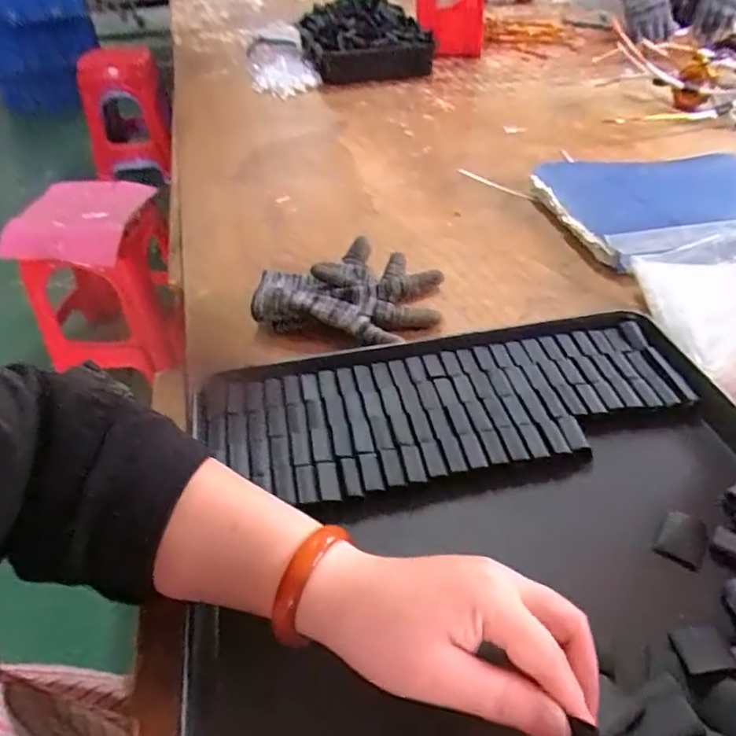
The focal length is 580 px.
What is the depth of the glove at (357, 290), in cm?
55.8
